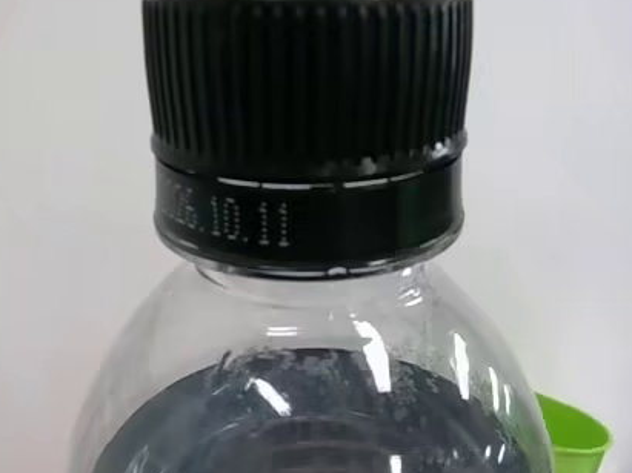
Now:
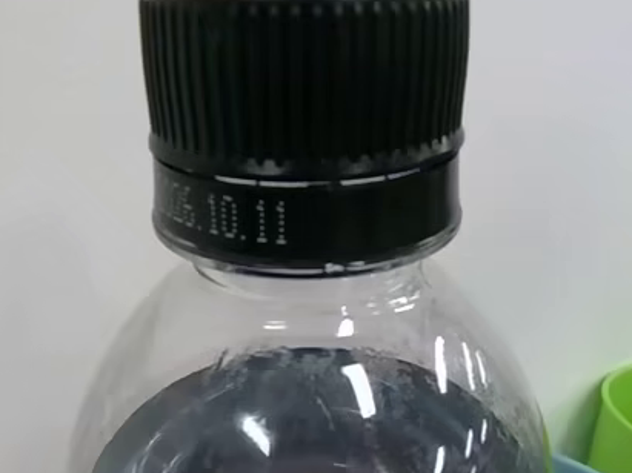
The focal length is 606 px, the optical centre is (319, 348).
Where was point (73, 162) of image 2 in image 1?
[136, 171]
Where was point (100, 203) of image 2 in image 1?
[145, 195]
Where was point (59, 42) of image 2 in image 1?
[141, 113]
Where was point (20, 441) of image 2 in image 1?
[75, 320]
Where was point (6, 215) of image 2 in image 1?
[98, 192]
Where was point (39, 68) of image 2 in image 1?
[129, 124]
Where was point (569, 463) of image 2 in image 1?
hidden
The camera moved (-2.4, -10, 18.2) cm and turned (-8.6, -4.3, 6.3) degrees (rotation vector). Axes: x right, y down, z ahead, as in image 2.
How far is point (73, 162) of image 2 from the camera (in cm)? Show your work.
In image 1: (136, 171)
Lens distortion: small
With the camera's turn undone = (136, 171) rotated by (8.6, 4.3, -6.3) degrees = (152, 92)
Shift in x = 152 - 73 = 79 px
Pixels from centre = 152 - 319 = -167 px
Depth = (focal length * move right - pixels from centre * move ahead) / shift = (606 * (-2.4) - (-167) * 18.2) / 79 = (-1454.4 - (-3039.4)) / 79 = 1585 / 79 = 20.1 cm
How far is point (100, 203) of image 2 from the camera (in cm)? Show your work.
In image 1: (145, 195)
Lens distortion: small
With the camera's turn undone = (145, 195) rotated by (8.6, 4.3, -6.3) degrees = (165, 117)
Shift in y = 117 - 203 = -86 px
Pixels from centre = 117 - 348 = -231 px
Depth = (focal length * move down - pixels from centre * move ahead) / shift = (606 * (-10) - (-231) * 18.2) / (-86) = (-6060 - (-4204.2)) / (-86) = -1855.8 / (-86) = 21.6 cm
